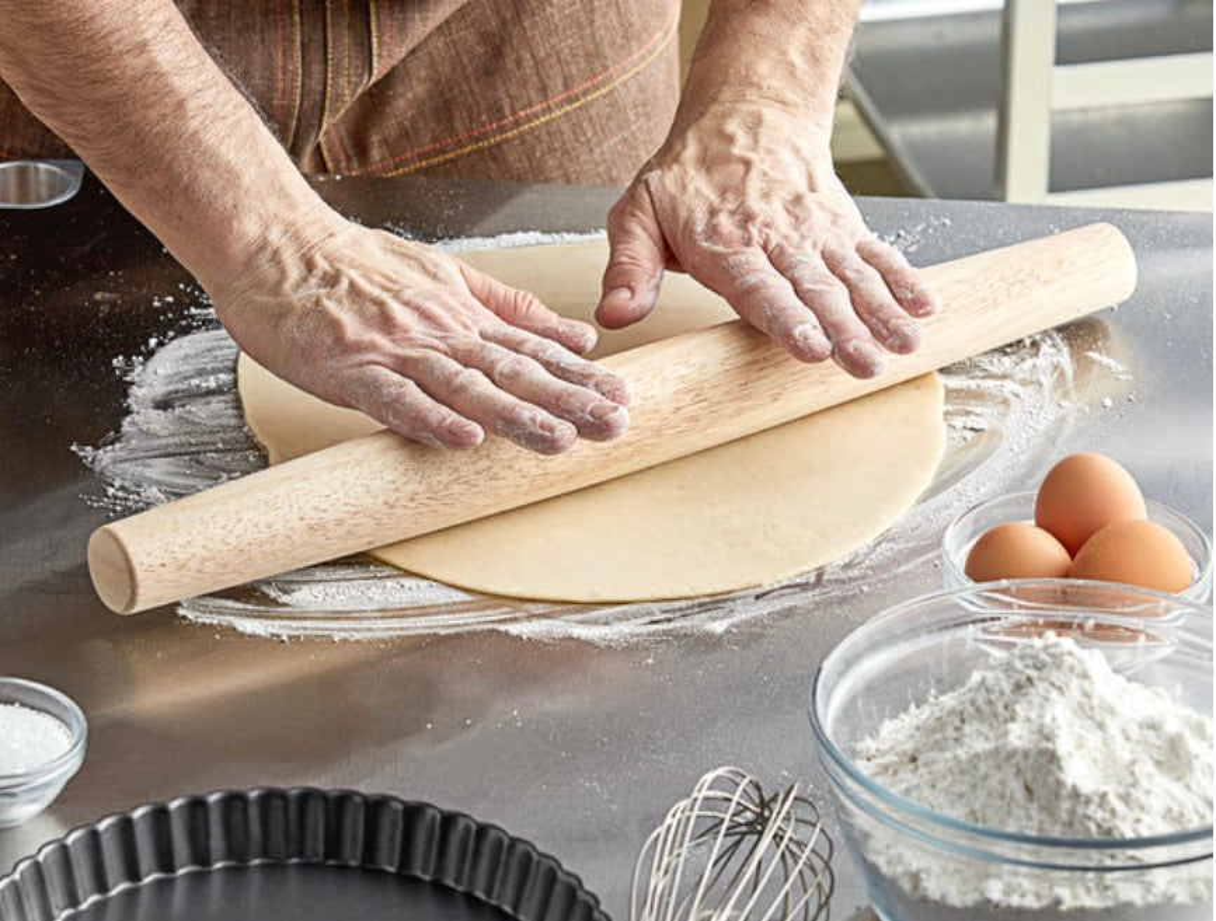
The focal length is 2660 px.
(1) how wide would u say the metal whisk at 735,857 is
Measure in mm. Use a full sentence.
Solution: The metal whisk at 735,857 has a width of 77mm.
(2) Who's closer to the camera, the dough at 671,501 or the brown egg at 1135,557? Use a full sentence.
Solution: Between the dough at 671,501 and the brown egg at 1135,557, the one that comes first in depth is the brown egg.
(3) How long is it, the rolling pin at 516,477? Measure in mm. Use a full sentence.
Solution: Measured end to end, the rolling pin at 516,477 is approximately 514mm.
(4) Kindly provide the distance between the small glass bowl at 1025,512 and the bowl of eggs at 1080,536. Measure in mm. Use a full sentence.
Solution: The direct distance between the small glass bowl at 1025,512 and the bowl of eggs at 1080,536 works out to 63mm.
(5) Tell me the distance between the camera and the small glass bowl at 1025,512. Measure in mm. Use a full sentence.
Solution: The z-distance from the camera to the small glass bowl at 1025,512 is 1209mm.
